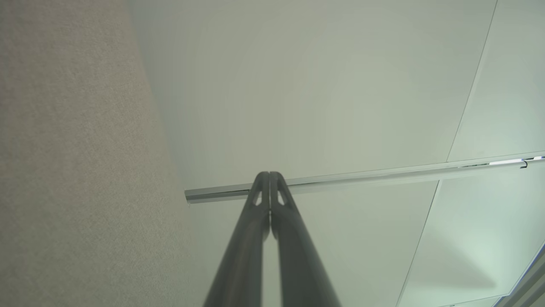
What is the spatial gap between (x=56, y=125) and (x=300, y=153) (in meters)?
0.64

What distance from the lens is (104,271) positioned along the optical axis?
18.7 cm

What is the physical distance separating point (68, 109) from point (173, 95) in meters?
0.48

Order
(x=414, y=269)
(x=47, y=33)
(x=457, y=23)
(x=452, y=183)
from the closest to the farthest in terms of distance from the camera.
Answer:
(x=47, y=33), (x=457, y=23), (x=452, y=183), (x=414, y=269)

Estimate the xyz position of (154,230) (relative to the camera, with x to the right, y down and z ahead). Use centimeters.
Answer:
(-16.2, 9.3, 28.0)

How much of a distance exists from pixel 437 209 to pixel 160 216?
1073 millimetres

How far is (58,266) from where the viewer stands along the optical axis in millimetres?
145

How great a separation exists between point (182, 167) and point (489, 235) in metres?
1.48

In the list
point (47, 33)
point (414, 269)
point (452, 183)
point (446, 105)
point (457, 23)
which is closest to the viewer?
point (47, 33)

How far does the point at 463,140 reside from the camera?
0.75 m

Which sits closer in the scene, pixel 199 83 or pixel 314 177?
pixel 199 83

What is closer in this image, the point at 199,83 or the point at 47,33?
the point at 47,33

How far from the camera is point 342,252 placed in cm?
95.9

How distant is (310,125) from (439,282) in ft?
3.99

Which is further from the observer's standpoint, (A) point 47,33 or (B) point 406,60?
(B) point 406,60

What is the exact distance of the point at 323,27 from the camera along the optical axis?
1.878 feet

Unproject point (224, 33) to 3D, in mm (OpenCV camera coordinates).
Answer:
(-132, -349, 556)

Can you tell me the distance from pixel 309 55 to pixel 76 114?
57.8 cm

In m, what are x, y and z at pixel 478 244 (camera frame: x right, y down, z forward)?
(1.064, 0.426, 1.015)

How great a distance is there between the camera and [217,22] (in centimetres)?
54.2

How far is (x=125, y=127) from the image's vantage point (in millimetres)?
245

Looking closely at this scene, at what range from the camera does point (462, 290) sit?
3.889 ft

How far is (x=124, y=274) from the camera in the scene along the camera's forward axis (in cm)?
21.4
